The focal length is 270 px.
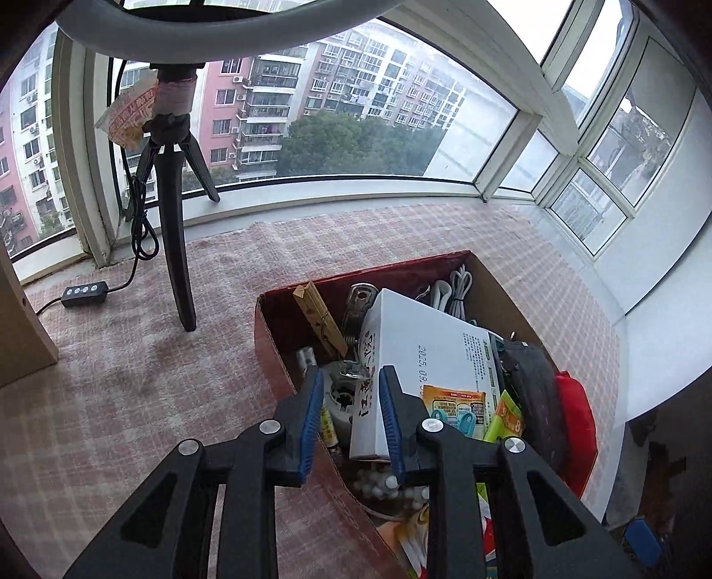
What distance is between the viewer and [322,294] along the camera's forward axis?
198mm

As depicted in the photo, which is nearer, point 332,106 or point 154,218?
point 154,218

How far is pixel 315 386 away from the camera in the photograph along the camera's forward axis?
0.10m

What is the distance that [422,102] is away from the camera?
38.5 centimetres

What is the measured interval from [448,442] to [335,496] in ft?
0.41

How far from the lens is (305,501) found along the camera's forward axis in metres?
0.17

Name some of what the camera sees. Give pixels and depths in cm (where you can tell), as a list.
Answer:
- red cardboard box (276,339)
- black tripod (176,248): 18.6 cm
- white carton (428,361): 18.1 cm

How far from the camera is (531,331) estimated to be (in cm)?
25.1

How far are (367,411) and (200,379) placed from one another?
0.489 ft

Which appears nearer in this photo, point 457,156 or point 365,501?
point 365,501

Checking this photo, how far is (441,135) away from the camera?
48.2cm

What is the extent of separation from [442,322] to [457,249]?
304 mm

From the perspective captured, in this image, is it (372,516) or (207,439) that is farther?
(207,439)

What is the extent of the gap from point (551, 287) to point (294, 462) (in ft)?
2.31

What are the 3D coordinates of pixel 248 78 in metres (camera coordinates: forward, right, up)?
(0.227, -0.123, 0.267)

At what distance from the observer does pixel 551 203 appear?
42.24 inches

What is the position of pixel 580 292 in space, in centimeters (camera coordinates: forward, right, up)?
(63.2, 71.2, 3.2)

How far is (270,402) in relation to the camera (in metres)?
0.21
